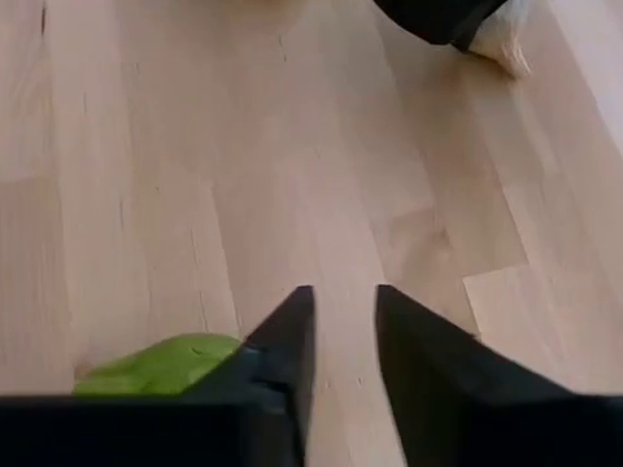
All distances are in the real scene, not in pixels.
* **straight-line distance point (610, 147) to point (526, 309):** 14.0 centimeters
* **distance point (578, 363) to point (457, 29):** 21.0 centimeters
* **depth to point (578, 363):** 25.9 centimeters
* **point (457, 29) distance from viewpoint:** 22.2 centimeters
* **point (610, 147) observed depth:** 30.4 centimeters
